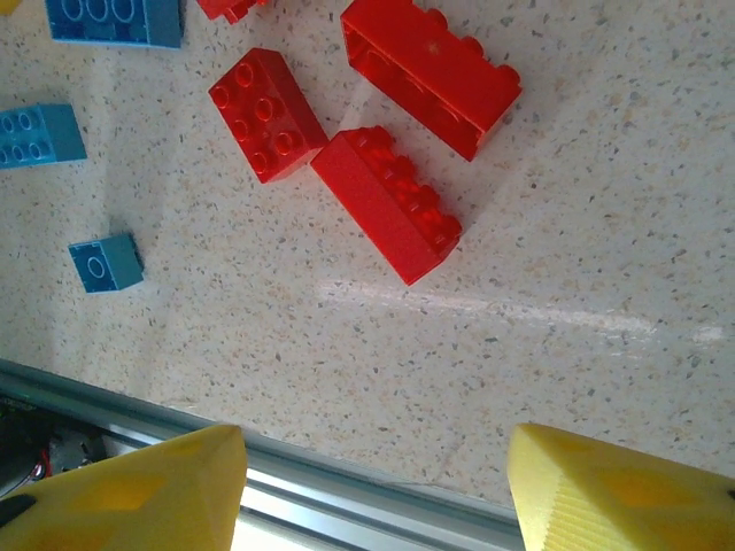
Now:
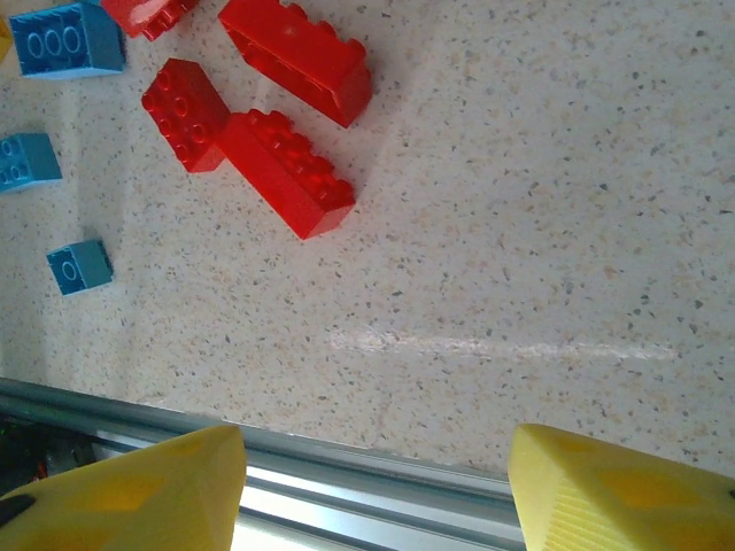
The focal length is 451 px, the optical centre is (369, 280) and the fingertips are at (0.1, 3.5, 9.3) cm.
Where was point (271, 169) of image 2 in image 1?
[379, 202]
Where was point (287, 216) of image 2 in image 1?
[391, 255]
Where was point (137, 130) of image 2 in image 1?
[190, 117]
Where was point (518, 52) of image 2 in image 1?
[698, 103]
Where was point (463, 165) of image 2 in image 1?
[599, 219]
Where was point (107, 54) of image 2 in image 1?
[167, 28]
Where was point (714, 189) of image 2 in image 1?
out of view
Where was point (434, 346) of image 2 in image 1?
[525, 397]
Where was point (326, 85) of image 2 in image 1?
[470, 118]
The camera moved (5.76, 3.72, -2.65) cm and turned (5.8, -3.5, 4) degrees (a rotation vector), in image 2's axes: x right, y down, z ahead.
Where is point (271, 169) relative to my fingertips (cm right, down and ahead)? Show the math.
Match in image 1: (379, 202)
Lens distortion: small
Without the rotation = (379, 202) rotated by (-5.8, 3.5, -4) degrees = (403, 247)
Shift in x = 403 - 271 = 132 px
Pixels from centre = 403 - 369 = 34 px
Depth = (focal length * move right - pixels from centre * move ahead) / shift = (451 * 5.76 - 34 * (-2.65)) / 132 = (2597.76 - (-90.1)) / 132 = 2687.86 / 132 = 20.4 cm
Right of the camera = (x - centre x) * depth / focal length = (271 - 369) * 20.4 / 451 = -4.4 cm
Down from the camera = (y - centre y) * depth / focal length = (169 - 280) * 20.4 / 451 = -5.0 cm
From the fingertips = (right, down, depth) - fingertips = (-4.4, -5.0, 20.4) - (0.1, 3.5, 9.3) = (-4.5, -8.5, 11.1) cm
Would closing now pinch that exact spot? no
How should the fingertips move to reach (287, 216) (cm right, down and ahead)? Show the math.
Match in image 1: (391, 255)
Lens distortion: small
Without the rotation = (391, 255) rotated by (-5.8, 3.5, -4) degrees = (418, 298)
Shift in x = 418 - 287 = 131 px
Pixels from centre = 418 - 369 = 49 px
Depth = (focal length * move right - pixels from centre * move ahead) / shift = (451 * 5.76 - 49 * (-2.65)) / 131 = (2597.76 - (-129.85)) / 131 = 2727.61 / 131 = 20.8 cm
Right of the camera = (x - centre x) * depth / focal length = (287 - 369) * 20.8 / 451 = -3.8 cm
Down from the camera = (y - centre y) * depth / focal length = (216 - 280) * 20.8 / 451 = -3.0 cm
From the fingertips = (right, down, depth) - fingertips = (-3.8, -3.0, 20.8) - (0.1, 3.5, 9.3) = (-3.9, -6.5, 11.5) cm
Would closing now pinch that exact spot? no
